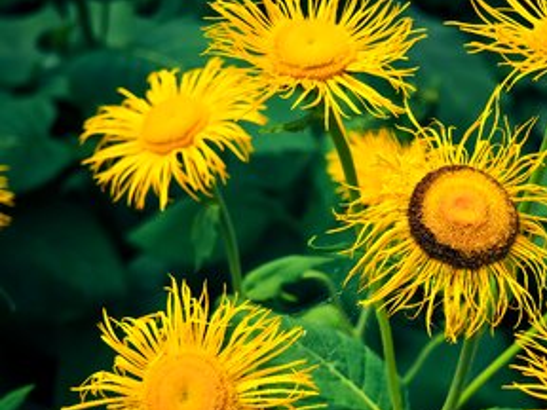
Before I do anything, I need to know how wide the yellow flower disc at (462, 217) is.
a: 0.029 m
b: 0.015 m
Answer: a
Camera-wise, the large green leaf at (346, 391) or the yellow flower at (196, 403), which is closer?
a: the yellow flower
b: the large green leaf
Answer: a
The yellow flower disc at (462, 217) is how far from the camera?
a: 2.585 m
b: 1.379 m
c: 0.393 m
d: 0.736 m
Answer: c
